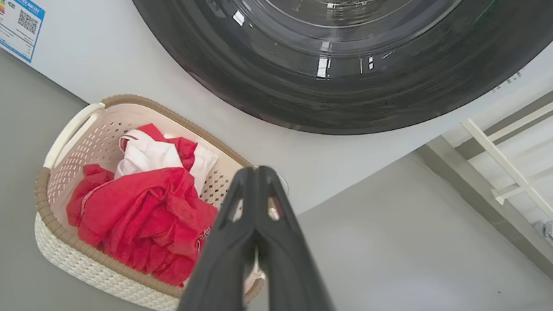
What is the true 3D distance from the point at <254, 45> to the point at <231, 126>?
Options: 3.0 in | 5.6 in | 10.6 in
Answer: 5.6 in
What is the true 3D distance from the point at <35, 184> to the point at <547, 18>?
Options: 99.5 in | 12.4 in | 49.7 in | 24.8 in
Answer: 24.8 in
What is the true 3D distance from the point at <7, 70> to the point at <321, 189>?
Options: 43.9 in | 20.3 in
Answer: 20.3 in
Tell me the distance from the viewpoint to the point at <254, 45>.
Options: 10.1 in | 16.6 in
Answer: 16.6 in
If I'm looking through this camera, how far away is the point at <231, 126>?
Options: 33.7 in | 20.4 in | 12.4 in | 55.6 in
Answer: 20.4 in
